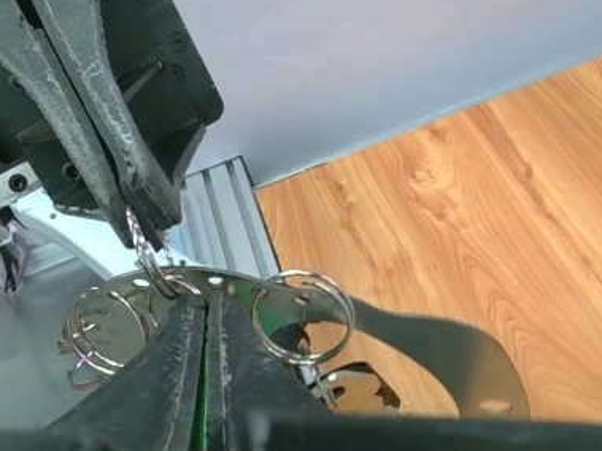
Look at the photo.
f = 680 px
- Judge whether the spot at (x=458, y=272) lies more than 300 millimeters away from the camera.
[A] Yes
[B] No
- [A] Yes
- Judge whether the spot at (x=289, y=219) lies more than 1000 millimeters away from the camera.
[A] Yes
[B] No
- [B] No
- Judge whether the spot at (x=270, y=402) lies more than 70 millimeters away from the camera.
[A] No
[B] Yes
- [B] Yes
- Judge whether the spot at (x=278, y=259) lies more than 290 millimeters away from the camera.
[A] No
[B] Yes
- [B] Yes
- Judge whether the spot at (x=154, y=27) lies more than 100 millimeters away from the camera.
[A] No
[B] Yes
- [B] Yes
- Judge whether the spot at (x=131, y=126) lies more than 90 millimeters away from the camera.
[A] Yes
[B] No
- [A] Yes
